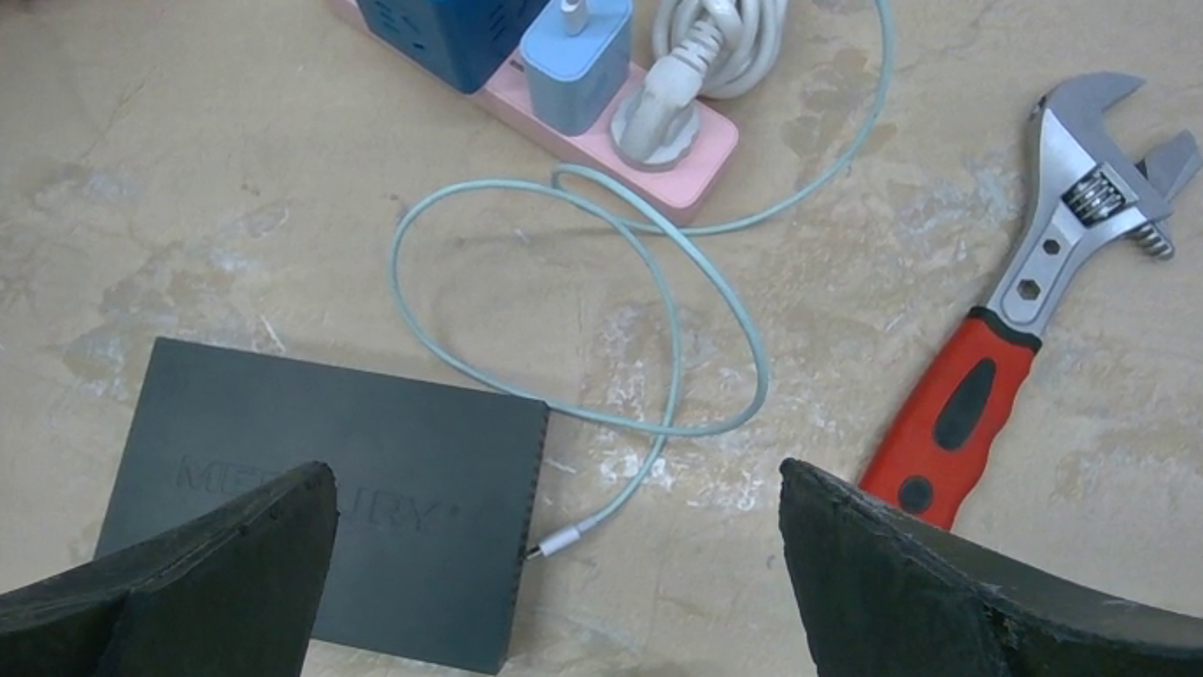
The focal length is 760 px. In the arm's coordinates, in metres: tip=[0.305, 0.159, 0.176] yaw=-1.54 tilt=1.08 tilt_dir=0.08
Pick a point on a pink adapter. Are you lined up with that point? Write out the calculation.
Pink adapter: pixel (674, 188)
Going straight down, the gripper lands at: (598, 523)
Error right in the image: about 0.033 m
Error up in the image: about 0.127 m
Image right, in the arm's axes = (cos(yaw), sin(yaw)) = (cos(-1.54), sin(-1.54)) = (0.031, -1.000)
Image up, in the arm's axes = (-sin(yaw), cos(yaw)) = (1.000, 0.031)
Move = error right * image right + error up * image up = 0.033 * (0.031, -1.000) + 0.127 * (1.000, 0.031) = (0.128, -0.029) m
Target = tip + move = (0.305, 0.159) + (0.128, -0.029) = (0.433, 0.130) m
Length of the move = sqrt(0.128^2 + (-0.029)^2) = 0.131 m
Lined up (within 0.02 m)? 0.131 >= 0.02, so no
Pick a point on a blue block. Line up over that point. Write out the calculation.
Blue block: pixel (576, 62)
Going straight down, the gripper lands at: (598, 523)
Error right in the image: about -0.001 m
Error up in the image: about 0.154 m
Image right, in the arm's axes = (cos(yaw), sin(yaw)) = (cos(-1.54), sin(-1.54)) = (0.031, -1.000)
Image up, in the arm's axes = (-sin(yaw), cos(yaw)) = (1.000, 0.031)
Move = error right * image right + error up * image up = -0.001 * (0.031, -1.000) + 0.154 * (1.000, 0.031) = (0.154, 0.006) m
Target = tip + move = (0.305, 0.159) + (0.154, 0.006) = (0.459, 0.165) m
Length of the move = sqrt(0.154^2 + 0.006^2) = 0.154 m
Already lined up (within 0.02 m)? 0.154 >= 0.02, so no
